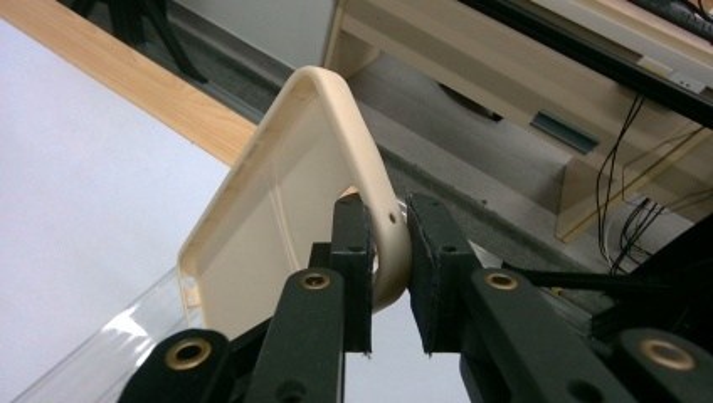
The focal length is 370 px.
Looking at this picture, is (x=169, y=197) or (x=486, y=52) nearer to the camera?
(x=169, y=197)

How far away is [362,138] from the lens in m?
0.116

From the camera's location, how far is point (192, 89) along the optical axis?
1.663ft

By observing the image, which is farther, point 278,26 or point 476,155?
point 476,155

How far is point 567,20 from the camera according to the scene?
3.251 ft

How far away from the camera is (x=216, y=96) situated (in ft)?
4.888

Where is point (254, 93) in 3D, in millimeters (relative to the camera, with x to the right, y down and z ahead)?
(-432, -470, 1570)

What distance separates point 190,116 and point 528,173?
5.228ft

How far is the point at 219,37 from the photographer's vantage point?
1.671 meters

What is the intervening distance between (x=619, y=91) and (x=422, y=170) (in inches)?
27.29

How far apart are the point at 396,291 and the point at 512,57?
125.3 cm

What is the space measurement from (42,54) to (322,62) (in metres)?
1.157

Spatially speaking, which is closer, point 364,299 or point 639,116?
point 364,299

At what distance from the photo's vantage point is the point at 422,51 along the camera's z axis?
4.205 feet

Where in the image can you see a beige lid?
[278,209]

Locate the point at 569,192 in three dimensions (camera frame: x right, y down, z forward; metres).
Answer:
(0.928, -0.042, 1.571)

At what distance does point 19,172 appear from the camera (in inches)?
13.24

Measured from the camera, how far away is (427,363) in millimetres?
326
